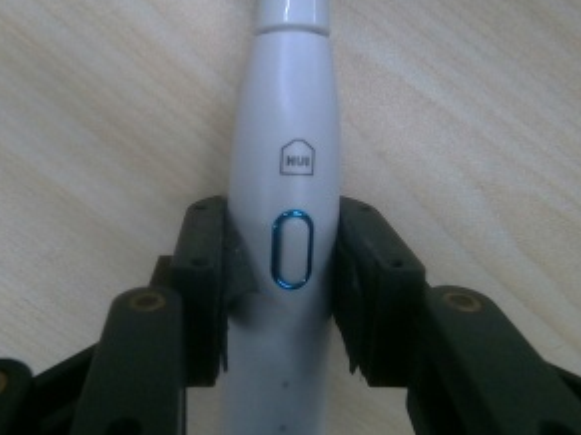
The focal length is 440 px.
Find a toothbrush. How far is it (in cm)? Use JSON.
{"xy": [286, 150], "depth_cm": 8.2}
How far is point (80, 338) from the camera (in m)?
0.121
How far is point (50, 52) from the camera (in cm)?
10.9
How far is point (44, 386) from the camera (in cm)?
6.2
